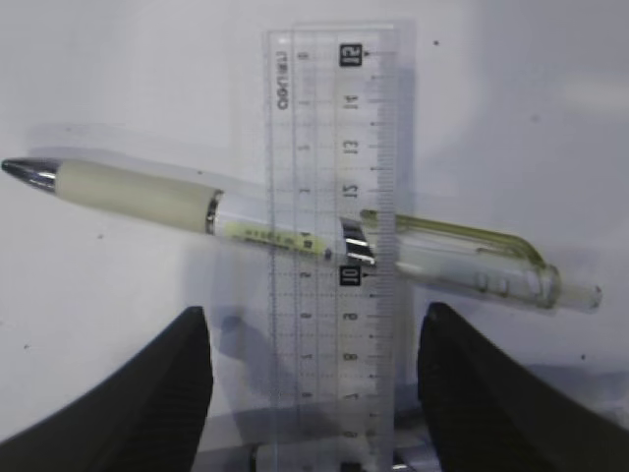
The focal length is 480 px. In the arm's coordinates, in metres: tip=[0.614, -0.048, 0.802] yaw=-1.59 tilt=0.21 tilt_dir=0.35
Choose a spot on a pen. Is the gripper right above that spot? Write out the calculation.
Pen: pixel (464, 260)
Spot straight below the gripper: (311, 318)
Gap right in the picture ≈ 0.037 m
Gap up in the picture ≈ 0.016 m
Picture right, in the arm's axes = (cos(yaw), sin(yaw)) = (cos(-1.59), sin(-1.59)) = (-0.019, -1.000)
Picture up, in the arm's axes = (-sin(yaw), cos(yaw)) = (1.000, -0.019)
Move = gap right * picture right + gap up * picture up = 0.037 * (-0.019, -1.000) + 0.016 * (1.000, -0.019) = (0.015, -0.037) m
New position = tip + move = (0.614, -0.048) + (0.015, -0.037) = (0.629, -0.085) m
Distance to move = sqrt(0.015^2 + (-0.037)^2) = 0.040 m
Lined up (within 0.02 m)? 0.040 >= 0.02, so no
